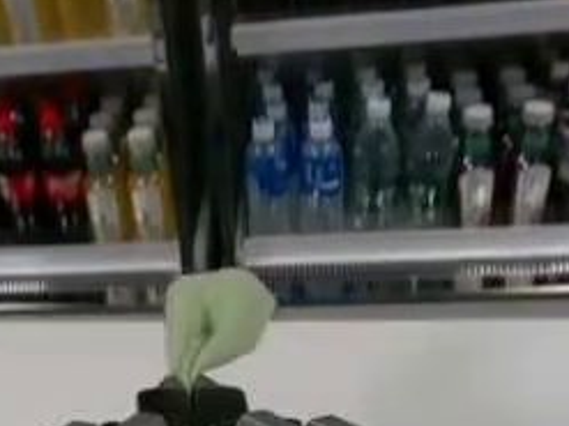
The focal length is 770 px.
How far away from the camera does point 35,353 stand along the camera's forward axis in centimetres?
35.6

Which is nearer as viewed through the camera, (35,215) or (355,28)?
(355,28)

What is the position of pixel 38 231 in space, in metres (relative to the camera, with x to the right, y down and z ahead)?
(-0.396, 0.029, 1.182)

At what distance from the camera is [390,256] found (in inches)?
42.97

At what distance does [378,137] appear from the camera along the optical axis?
1108 mm

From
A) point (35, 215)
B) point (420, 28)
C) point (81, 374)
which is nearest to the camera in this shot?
point (81, 374)

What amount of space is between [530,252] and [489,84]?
28.1cm

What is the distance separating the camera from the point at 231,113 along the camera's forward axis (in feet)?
3.519

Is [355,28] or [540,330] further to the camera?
[355,28]

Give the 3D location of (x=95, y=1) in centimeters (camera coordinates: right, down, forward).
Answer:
(-26.3, -29.3, 103.8)

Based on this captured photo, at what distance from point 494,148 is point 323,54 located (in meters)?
0.316

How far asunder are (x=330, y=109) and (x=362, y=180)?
4.74 inches

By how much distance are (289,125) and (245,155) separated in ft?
0.268

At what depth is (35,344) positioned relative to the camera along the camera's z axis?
1.187 ft

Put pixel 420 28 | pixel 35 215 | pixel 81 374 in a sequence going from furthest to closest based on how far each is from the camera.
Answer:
pixel 35 215
pixel 420 28
pixel 81 374

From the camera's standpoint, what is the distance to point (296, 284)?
3.650 ft

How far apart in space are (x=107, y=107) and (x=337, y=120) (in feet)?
1.198

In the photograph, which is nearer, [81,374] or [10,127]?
[81,374]

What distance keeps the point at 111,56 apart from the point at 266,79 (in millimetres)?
299

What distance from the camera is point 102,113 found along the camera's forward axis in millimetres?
1192

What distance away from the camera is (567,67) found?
3.939ft

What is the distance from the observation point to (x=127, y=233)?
118.2 cm

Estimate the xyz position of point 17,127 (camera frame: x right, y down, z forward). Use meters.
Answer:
(-0.409, -0.131, 1.126)
